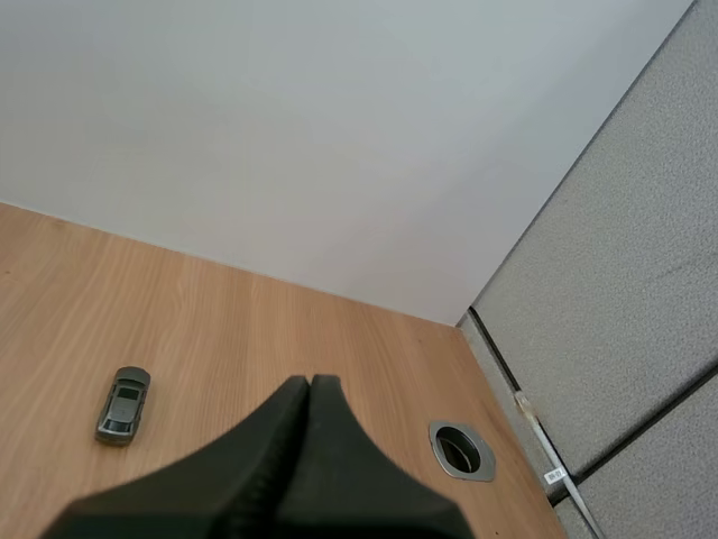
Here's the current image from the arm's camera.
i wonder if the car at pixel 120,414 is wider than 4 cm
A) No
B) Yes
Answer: A
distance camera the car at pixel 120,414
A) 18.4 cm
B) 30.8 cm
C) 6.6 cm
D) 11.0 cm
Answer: B
